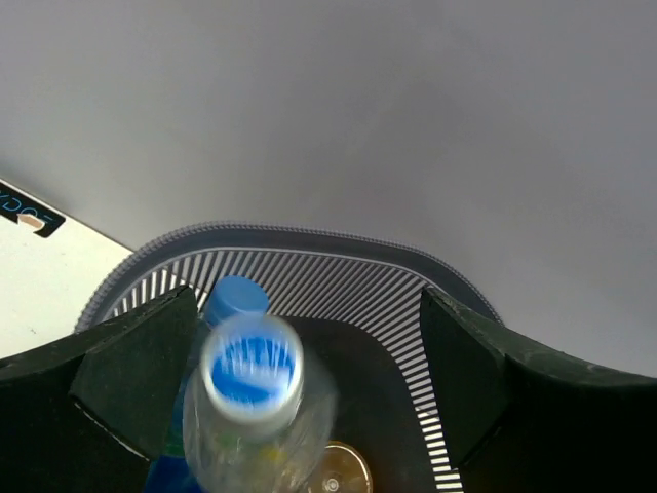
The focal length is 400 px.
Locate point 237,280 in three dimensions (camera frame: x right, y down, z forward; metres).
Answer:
(-0.046, 0.017, 0.221)

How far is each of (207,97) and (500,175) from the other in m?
0.218

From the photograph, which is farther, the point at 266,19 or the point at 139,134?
the point at 139,134

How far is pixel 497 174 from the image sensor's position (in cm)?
27.5

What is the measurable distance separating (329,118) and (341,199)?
0.072 metres

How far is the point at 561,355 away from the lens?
84 millimetres

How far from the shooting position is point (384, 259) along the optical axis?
25.6 centimetres

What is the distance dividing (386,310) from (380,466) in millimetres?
139

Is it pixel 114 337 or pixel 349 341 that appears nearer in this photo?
pixel 114 337

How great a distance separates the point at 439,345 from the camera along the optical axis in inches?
4.88

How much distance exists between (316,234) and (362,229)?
12.6 cm

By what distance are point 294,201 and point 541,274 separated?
21.3cm

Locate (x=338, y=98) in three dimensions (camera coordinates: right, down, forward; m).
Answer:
(0.012, -0.102, 0.270)

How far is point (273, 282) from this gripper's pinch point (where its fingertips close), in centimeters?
10.7

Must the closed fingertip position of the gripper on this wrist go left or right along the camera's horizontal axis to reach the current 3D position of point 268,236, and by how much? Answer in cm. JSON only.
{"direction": "left", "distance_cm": 2.3}

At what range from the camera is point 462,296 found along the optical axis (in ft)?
0.866

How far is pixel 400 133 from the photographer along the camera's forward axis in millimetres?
275

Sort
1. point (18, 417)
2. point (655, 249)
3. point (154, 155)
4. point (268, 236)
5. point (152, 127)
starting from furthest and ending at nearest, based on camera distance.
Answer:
point (154, 155), point (152, 127), point (655, 249), point (268, 236), point (18, 417)

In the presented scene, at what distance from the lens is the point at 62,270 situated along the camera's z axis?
433mm

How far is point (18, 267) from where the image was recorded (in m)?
0.416

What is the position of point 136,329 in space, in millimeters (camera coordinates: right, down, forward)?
(-47, 20, 102)

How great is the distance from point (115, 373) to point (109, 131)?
0.326 metres

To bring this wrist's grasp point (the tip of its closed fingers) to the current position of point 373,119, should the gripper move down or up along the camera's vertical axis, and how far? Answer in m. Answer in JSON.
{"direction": "up", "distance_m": 0.106}

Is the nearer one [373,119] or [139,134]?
[373,119]

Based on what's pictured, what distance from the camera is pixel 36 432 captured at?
6.7 centimetres

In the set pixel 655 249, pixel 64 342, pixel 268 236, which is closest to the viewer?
pixel 64 342

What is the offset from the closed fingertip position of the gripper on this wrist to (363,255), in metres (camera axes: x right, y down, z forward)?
(0.032, -0.014, 0.101)
